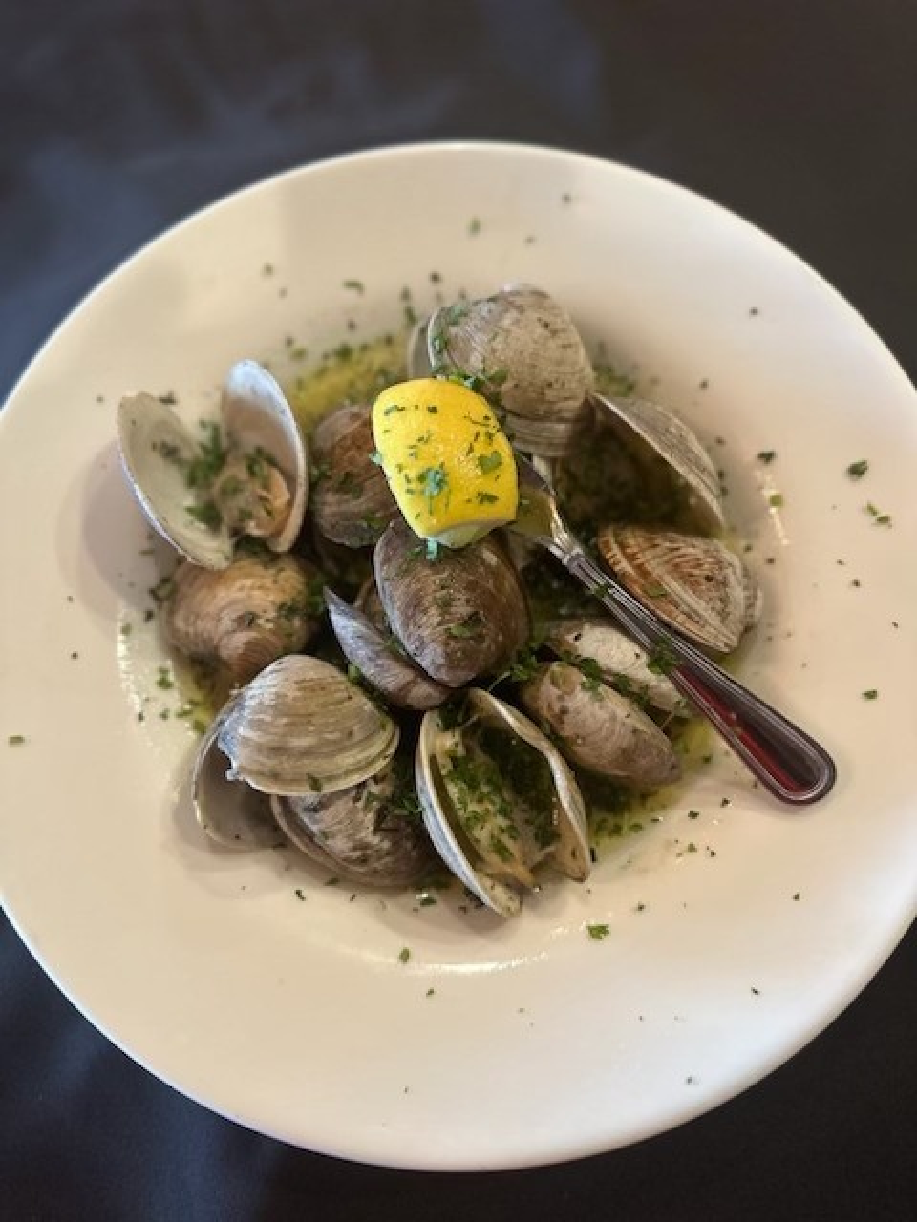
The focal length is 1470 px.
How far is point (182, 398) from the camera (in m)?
0.458
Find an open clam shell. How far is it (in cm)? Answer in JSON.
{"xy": [499, 800], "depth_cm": 42.0}
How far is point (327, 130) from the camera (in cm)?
54.1
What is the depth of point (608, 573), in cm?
43.8
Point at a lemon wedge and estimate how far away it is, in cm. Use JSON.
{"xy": [446, 461], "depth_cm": 39.6}
